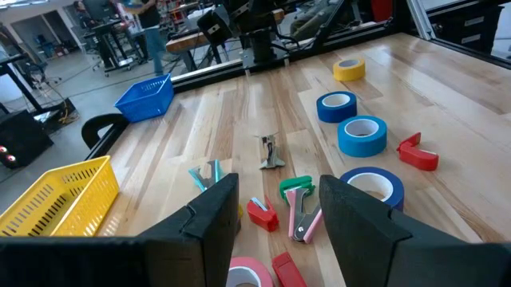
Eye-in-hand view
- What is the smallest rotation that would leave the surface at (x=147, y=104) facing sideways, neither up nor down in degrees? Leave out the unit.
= 9
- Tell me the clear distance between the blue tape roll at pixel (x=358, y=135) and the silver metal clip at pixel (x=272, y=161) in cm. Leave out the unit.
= 7.5
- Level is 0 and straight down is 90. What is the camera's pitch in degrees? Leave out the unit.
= 33
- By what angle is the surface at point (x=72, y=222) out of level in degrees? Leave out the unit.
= 78
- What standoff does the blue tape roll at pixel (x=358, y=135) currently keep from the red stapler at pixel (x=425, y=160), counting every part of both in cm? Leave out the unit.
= 1.9
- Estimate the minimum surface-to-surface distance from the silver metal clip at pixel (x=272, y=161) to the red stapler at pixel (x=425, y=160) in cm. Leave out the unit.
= 13.9
